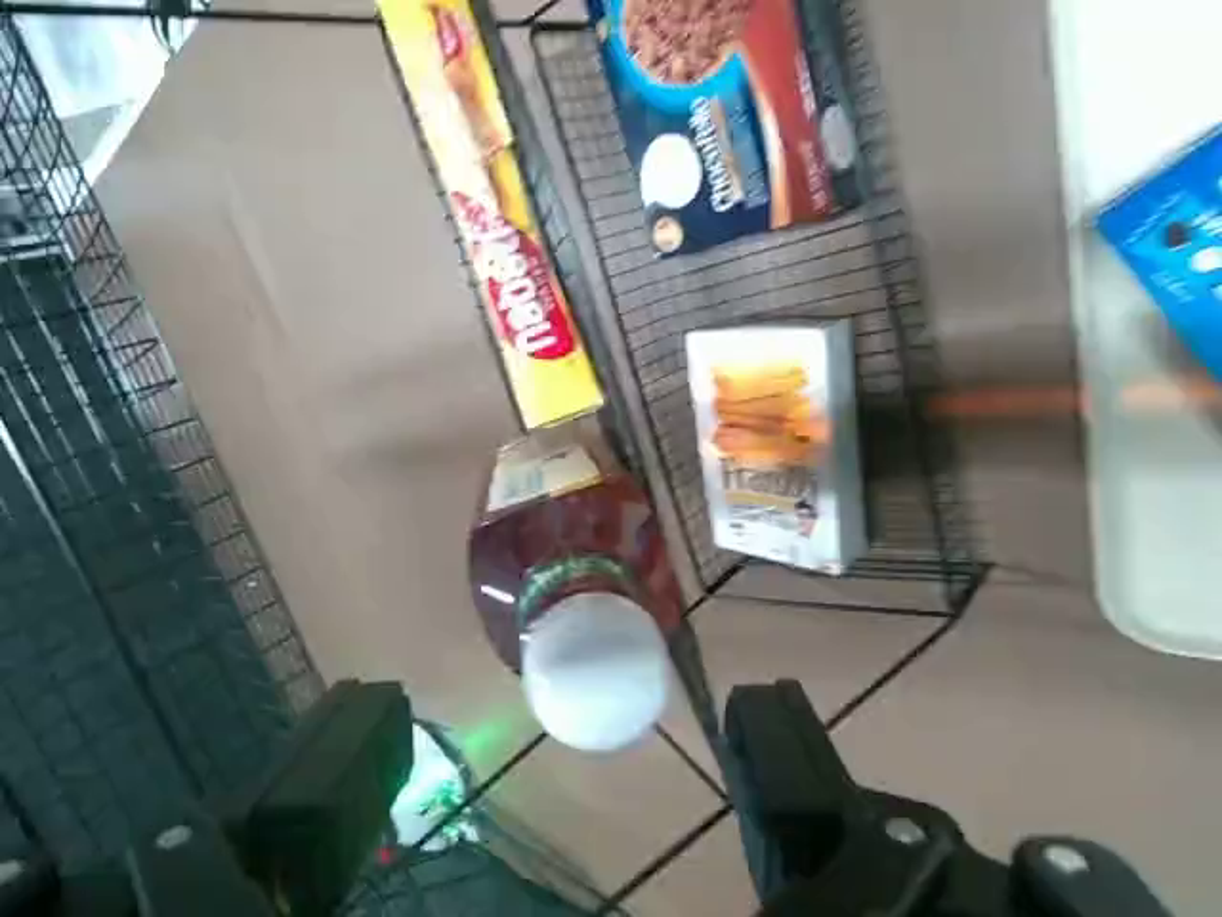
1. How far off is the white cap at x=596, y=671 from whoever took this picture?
Approximately 8 in
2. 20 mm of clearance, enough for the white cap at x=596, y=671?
No
